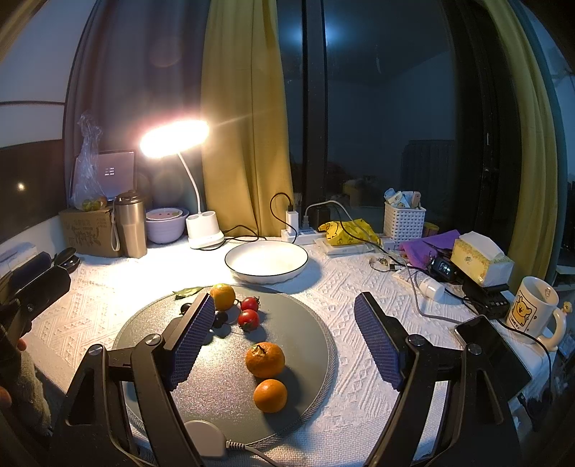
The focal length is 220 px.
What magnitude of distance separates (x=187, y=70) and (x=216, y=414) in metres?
0.780

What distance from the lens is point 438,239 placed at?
1.561 feet

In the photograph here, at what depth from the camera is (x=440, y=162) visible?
2.423 feet

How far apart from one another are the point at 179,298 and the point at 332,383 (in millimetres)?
288

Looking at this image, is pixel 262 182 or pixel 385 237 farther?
pixel 262 182

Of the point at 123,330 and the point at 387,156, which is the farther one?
the point at 387,156

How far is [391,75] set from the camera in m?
0.577

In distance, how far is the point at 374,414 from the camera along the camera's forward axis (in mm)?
160

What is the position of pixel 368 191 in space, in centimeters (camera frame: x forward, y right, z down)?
(71.8, 28.8, -15.0)

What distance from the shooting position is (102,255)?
0.457 m

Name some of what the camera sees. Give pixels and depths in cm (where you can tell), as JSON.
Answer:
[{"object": "grey mat", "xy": [305, 345], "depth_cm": 26.4}, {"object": "dark cherries", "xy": [220, 318]}, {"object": "white round puck", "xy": [203, 438]}]

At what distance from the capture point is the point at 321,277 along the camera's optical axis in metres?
0.438

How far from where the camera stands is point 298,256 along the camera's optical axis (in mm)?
495

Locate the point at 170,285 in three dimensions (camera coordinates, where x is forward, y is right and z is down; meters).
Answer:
(0.395, -0.230, 0.101)

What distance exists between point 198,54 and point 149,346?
74.1 cm

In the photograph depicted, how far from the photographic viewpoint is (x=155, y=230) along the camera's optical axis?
53.6cm

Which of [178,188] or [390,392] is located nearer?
[390,392]

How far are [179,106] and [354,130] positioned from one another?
0.552 meters
